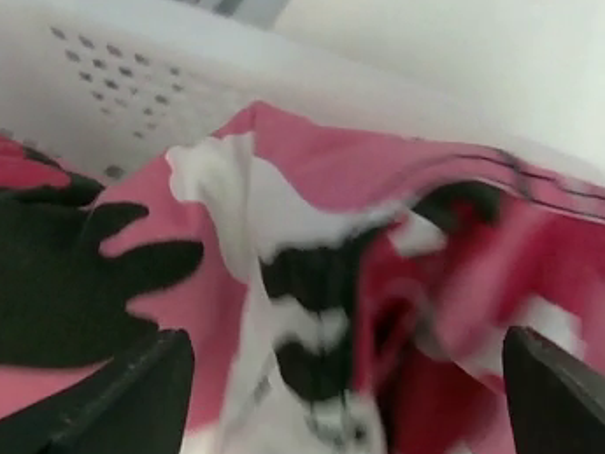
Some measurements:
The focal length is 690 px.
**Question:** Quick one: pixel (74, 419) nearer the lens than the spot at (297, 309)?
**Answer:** Yes

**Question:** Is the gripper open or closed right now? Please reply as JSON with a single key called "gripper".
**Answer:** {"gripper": "open"}

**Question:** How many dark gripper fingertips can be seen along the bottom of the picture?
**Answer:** Two fingertips

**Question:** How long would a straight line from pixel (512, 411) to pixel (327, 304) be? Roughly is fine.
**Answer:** 0.04 m

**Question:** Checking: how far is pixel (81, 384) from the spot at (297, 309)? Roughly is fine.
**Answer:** 0.06 m

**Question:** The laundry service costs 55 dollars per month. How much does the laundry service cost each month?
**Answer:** The laundry service costs 55 dollars per month.

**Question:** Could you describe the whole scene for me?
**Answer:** A blurry close-up shows crumpled fabric patterned in pink, white and black, with some deeper red areas. Behind it is the white side of a container with small holes in it, and two dark gripper fingers reach in from the bottom of the view.

